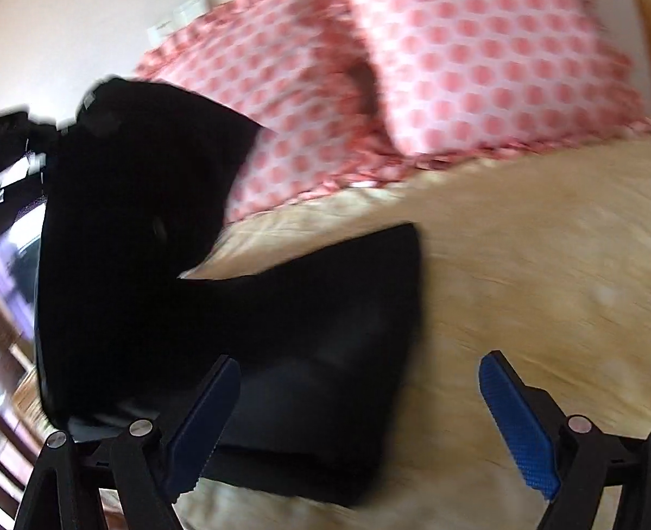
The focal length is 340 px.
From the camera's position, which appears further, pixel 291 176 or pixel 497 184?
pixel 291 176

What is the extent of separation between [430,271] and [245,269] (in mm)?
227

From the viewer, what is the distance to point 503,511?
0.278 feet

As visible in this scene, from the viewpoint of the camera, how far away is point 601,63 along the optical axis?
0.283 meters

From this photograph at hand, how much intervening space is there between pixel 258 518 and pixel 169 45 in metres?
0.824

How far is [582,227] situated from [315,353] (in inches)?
8.59

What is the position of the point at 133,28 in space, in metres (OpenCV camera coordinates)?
(-0.493, -0.576, 0.576)

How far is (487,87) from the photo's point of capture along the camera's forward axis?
36.0cm

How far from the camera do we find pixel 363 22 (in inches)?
17.34

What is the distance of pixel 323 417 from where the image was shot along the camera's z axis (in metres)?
0.161

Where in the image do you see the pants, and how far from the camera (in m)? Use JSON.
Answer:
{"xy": [307, 348], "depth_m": 0.212}

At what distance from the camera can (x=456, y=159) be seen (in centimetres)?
42.0

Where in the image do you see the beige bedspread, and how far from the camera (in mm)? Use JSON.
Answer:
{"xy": [606, 293], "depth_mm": 143}

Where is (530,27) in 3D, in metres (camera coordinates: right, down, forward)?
(0.263, -0.322, 0.302)

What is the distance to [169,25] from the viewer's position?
55.8 centimetres

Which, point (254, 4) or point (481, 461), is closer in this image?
point (481, 461)

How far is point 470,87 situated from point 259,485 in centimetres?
47.0

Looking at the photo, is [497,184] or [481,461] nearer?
[481,461]

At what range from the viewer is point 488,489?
95mm
